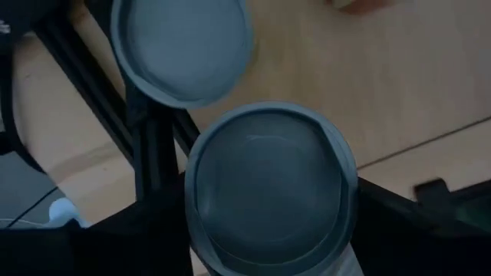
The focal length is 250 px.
### The grey-topped can @ <268, 192>, left or right of the fingertips, and how much? No need to be exact.
2 millimetres to the left.

### Report the depth value at the grey-topped can @ <268, 192>. No need to be exact.
95 millimetres.

